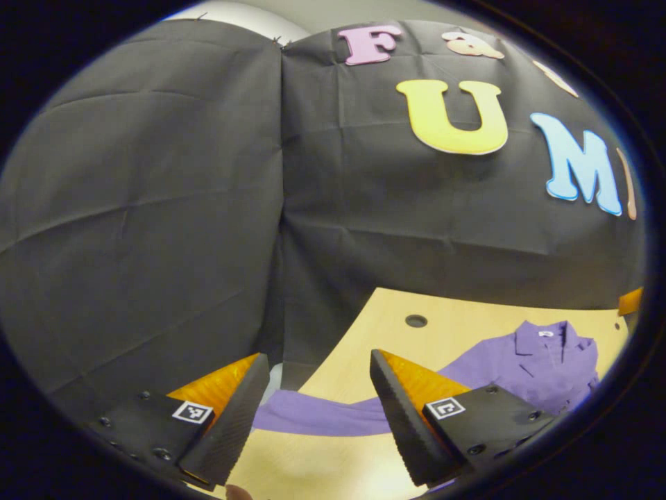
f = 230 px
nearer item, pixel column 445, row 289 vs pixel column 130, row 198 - pixel column 130, row 198
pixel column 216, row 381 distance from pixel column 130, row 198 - 64.8 centimetres
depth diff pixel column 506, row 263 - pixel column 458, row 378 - 22.6 centimetres
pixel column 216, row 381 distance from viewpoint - 9.1 centimetres
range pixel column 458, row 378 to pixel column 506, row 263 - 43.6 centimetres
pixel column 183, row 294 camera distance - 57.6 centimetres
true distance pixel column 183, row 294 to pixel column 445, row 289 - 85.6 centimetres
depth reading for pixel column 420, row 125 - 59.6 centimetres
